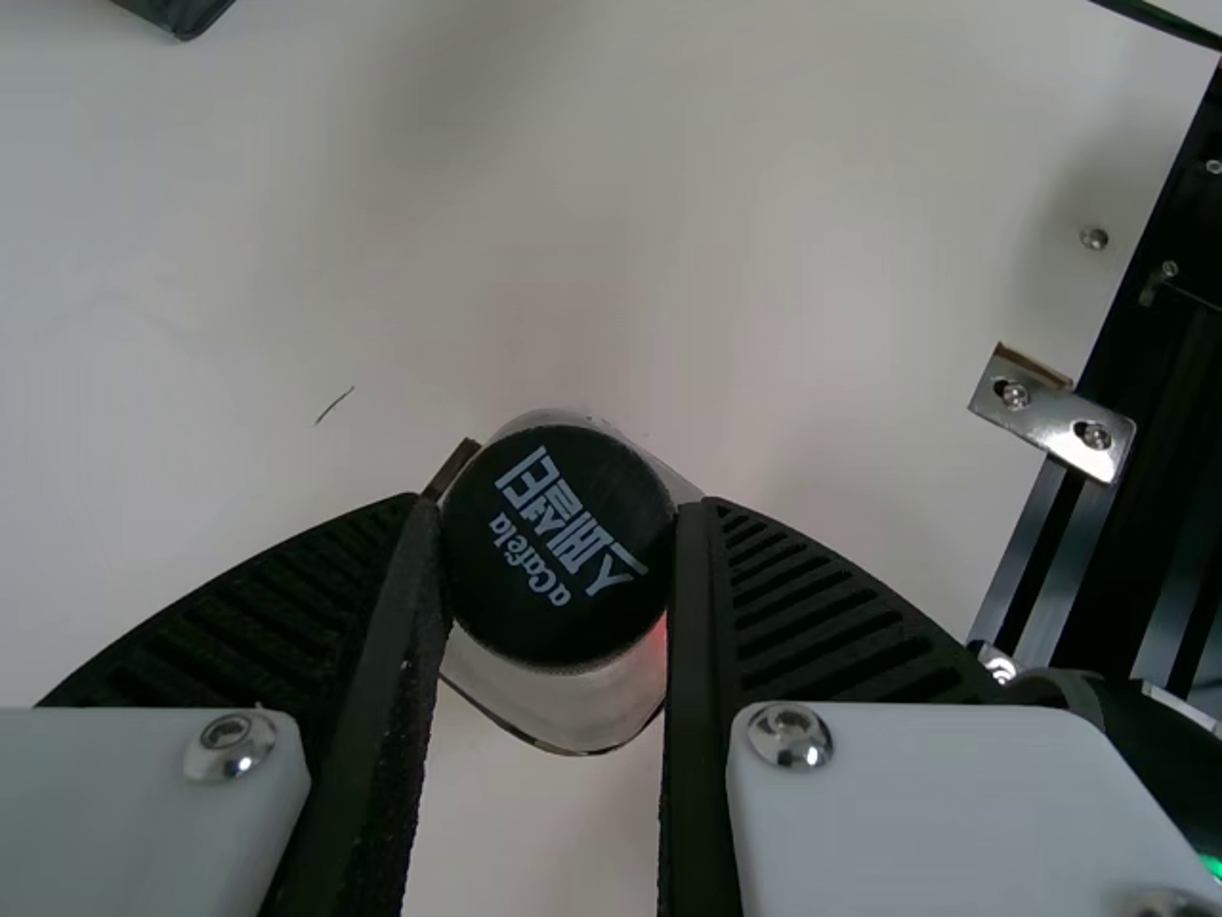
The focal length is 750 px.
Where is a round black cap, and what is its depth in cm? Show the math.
Position in the image: (558, 520)
Edge pixels: (558, 426), (558, 667)
Apparent size = 667 - 426 = 241 px
Physical size: about 3.9 cm
Depth = focal length * physical size / apparent size = 750 * 3.9 / 241 = 12.1 cm
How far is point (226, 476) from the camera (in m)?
0.311
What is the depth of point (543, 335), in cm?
33.6
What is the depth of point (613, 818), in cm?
27.9
